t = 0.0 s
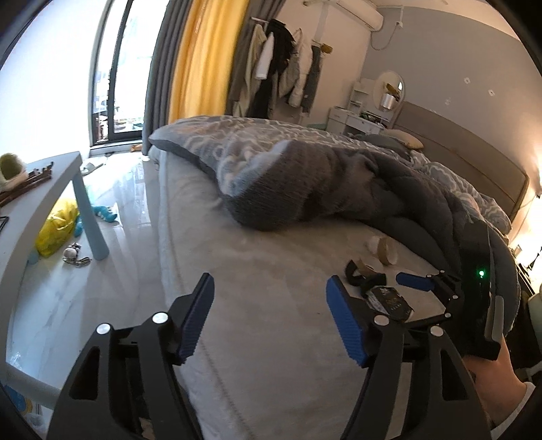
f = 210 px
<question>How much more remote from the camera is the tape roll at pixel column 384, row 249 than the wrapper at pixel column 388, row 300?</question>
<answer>8.7 centimetres</answer>
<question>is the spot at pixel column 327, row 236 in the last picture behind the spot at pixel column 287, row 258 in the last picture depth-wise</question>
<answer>yes</answer>
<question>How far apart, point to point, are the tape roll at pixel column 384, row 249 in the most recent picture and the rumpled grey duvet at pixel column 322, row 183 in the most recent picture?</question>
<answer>17.0 centimetres</answer>
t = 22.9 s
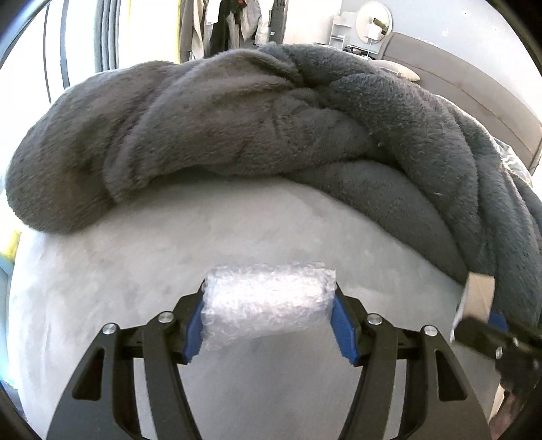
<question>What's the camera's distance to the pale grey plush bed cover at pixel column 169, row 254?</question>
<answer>15.6 centimetres</answer>
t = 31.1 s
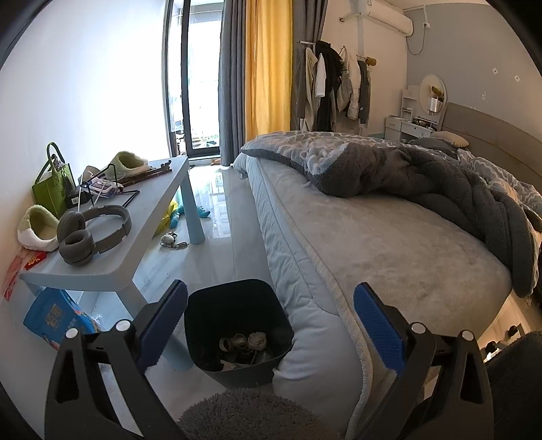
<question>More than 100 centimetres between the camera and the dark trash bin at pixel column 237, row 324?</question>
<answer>no</answer>
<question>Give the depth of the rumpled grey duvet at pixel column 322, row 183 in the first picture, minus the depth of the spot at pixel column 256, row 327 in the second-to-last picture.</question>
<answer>24.7 centimetres</answer>
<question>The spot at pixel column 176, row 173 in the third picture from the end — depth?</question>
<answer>47.8 centimetres</answer>
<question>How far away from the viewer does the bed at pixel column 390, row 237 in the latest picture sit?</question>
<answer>38.1 centimetres</answer>
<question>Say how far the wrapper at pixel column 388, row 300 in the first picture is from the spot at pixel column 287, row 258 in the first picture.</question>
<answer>16.6 centimetres</answer>
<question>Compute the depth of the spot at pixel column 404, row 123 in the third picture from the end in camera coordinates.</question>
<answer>153.8 centimetres</answer>
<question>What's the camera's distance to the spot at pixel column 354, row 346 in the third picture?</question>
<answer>22.3 centimetres</answer>
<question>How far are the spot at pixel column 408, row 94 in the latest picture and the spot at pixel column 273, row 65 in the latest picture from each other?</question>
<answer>175.9 centimetres</answer>
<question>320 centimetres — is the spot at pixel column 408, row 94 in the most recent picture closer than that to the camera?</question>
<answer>yes</answer>
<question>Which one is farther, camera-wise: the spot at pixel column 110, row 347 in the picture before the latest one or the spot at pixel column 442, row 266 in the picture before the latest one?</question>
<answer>the spot at pixel column 442, row 266 in the picture before the latest one</answer>
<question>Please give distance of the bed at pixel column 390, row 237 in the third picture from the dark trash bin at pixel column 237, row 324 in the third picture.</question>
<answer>50.0 centimetres</answer>
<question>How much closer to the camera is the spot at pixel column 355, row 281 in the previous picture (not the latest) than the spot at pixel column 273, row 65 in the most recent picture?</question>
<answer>143.1 centimetres</answer>
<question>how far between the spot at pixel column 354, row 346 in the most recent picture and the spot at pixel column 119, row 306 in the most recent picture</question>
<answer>91.1 centimetres</answer>
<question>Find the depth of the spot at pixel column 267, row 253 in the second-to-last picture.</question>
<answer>16.8 centimetres</answer>
